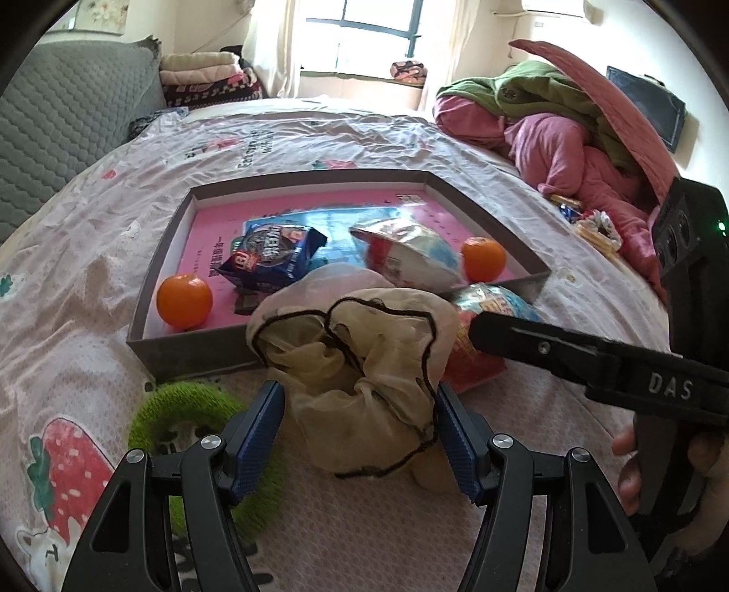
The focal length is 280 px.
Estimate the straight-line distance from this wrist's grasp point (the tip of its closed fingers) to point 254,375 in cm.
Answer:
5.9

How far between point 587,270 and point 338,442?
38.4cm

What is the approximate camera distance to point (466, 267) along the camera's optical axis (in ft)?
0.68

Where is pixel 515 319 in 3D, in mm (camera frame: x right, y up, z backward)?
(69, -3, -111)

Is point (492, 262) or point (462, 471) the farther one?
point (492, 262)

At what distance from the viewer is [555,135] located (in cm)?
44.6

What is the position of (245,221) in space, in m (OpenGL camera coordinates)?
(-0.116, 0.092, -0.258)

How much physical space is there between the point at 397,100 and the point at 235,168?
281.6 cm

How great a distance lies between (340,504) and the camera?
0.10 m

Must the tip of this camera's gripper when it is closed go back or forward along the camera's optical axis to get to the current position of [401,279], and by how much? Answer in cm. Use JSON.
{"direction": "forward", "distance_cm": 3.5}

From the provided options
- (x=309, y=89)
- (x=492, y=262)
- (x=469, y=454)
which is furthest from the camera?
(x=309, y=89)

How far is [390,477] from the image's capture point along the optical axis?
11.5 centimetres

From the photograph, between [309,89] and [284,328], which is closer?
[284,328]

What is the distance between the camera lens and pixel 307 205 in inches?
11.28

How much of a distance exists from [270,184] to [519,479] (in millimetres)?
334

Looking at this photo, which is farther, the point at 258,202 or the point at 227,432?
the point at 258,202

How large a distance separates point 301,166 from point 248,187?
5.23 inches

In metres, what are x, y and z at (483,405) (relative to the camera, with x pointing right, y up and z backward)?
(0.071, -0.053, -0.144)

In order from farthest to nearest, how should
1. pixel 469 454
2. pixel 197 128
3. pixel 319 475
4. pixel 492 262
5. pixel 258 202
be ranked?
1. pixel 197 128
2. pixel 258 202
3. pixel 492 262
4. pixel 319 475
5. pixel 469 454

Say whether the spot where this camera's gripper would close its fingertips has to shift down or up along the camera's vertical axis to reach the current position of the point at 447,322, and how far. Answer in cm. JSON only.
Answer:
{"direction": "up", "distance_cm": 3.1}

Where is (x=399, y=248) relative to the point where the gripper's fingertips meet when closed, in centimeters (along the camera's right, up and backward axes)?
(2.3, 7.2, -3.0)

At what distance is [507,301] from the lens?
0.14 metres

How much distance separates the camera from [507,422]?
0.453ft

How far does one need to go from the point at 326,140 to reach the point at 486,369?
1.801 feet

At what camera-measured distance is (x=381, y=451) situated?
95mm

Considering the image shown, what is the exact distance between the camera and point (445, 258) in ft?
0.53

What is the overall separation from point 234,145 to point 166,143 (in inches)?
8.60
